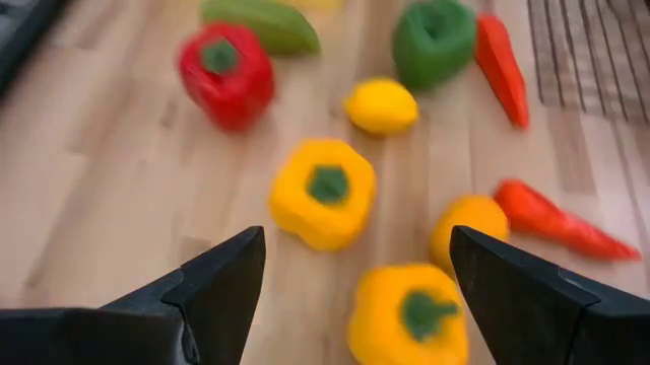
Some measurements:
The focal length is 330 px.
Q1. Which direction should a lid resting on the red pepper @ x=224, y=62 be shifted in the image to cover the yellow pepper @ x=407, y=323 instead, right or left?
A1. right

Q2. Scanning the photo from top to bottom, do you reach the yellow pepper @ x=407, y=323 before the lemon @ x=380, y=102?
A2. no

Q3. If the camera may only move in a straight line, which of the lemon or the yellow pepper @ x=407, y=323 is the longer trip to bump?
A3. the lemon

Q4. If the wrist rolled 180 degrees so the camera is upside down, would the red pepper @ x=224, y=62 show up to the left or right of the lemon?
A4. right

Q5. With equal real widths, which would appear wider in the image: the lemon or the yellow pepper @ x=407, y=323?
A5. the yellow pepper

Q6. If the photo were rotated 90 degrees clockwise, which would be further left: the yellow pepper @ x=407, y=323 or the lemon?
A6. the yellow pepper

